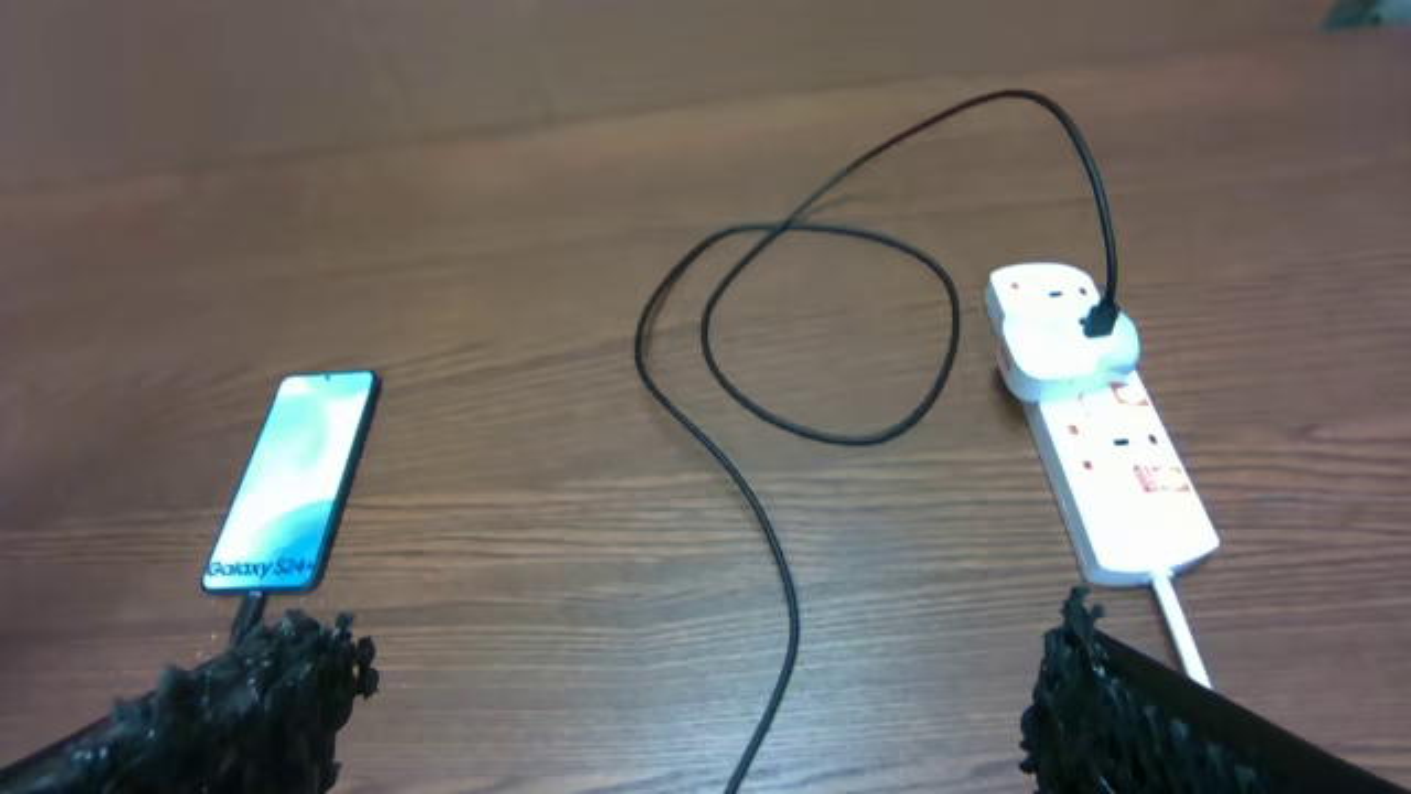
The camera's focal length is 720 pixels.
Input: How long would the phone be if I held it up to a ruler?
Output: ~6 in.
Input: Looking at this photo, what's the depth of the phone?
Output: ~18 in.
